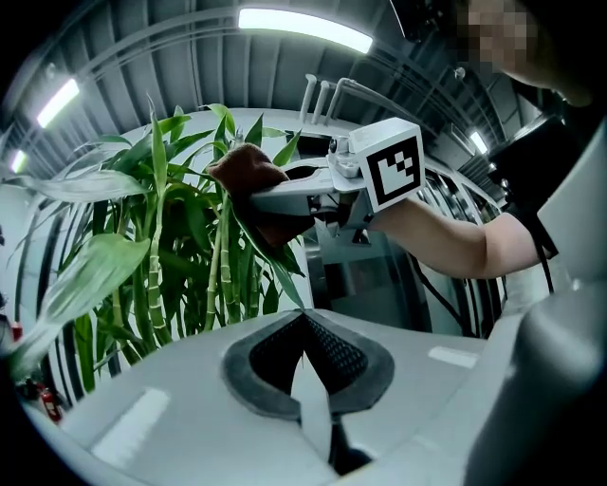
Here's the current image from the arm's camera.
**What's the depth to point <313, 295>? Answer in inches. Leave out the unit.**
25.2

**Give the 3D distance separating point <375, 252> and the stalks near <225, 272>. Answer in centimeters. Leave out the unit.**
93.8

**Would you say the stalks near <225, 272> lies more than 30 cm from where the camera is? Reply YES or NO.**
NO

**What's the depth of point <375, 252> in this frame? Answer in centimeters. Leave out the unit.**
91.3

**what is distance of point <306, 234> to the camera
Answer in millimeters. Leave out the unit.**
745

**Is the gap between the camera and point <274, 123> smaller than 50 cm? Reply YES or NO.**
NO

